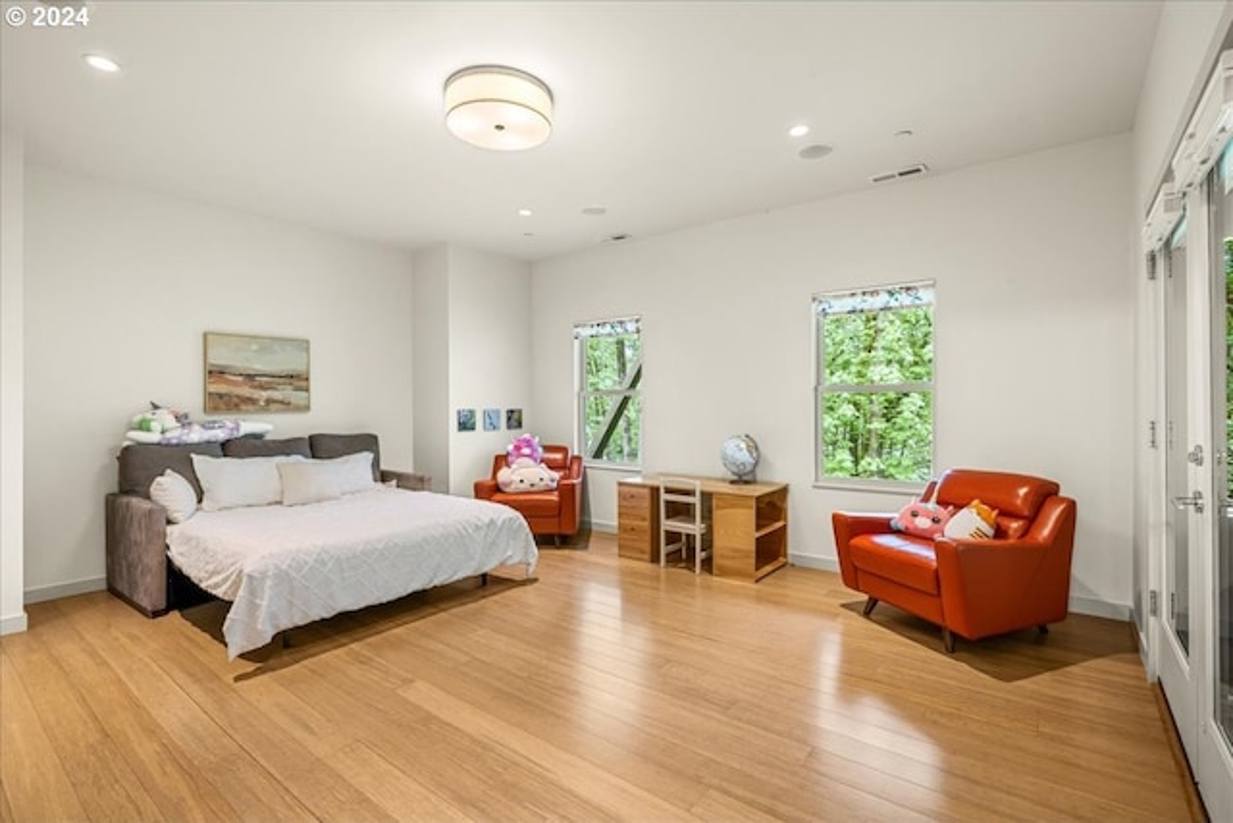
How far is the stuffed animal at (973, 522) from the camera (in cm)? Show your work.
Opposite edges: (943, 529), (996, 529)
Physical span ≈ 29.4 cm
Span in pixels = 996 - 943 = 53 px
Focal length ≈ 580 px
Distance from the camera = focal length * physical span / span in pixels = 580 * 29.4 / 53 = 321.7 cm
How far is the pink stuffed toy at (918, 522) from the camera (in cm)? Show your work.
Opposite edges: (891, 519), (943, 532)
Physical span ≈ 33.0 cm
Span in pixels = sqrt((943 - 891)^2 + (532 - 519)^2) = 54 px
Distance from the camera = focal length * physical span / span in pixels = 580 * 33.0 / 54 = 354.4 cm
